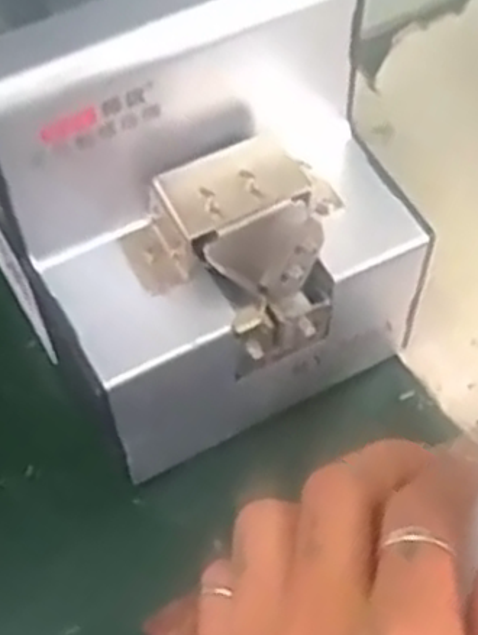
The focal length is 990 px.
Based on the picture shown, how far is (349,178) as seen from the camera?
0.358 m

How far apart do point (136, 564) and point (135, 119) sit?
15.6 centimetres

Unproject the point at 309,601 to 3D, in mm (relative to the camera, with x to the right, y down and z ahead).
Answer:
(18, 75, 253)

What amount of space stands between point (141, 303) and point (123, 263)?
0.57 inches

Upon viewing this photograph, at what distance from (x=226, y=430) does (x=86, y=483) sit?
0.057 metres

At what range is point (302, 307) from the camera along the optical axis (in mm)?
333

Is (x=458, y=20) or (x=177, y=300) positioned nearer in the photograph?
(x=177, y=300)

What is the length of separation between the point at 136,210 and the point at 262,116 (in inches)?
2.06

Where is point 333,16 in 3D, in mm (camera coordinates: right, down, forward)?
(31, -94, 325)

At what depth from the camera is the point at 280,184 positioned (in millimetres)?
321

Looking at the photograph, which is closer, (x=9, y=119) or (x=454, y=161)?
(x=9, y=119)

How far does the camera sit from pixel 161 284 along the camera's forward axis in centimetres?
32.7

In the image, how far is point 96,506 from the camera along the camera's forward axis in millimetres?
368

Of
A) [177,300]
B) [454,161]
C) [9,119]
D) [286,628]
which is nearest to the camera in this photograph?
[286,628]

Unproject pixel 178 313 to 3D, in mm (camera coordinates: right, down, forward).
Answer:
(-19, -1, 324)

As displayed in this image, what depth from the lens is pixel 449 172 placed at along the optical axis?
17.98 inches

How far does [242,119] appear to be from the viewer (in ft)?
1.107

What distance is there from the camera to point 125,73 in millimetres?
297

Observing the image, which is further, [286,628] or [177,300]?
[177,300]

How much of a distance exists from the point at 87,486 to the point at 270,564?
121 mm

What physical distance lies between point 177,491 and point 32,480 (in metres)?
0.054

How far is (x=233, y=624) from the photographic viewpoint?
0.268 metres

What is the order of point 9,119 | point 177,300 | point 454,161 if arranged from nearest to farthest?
1. point 9,119
2. point 177,300
3. point 454,161
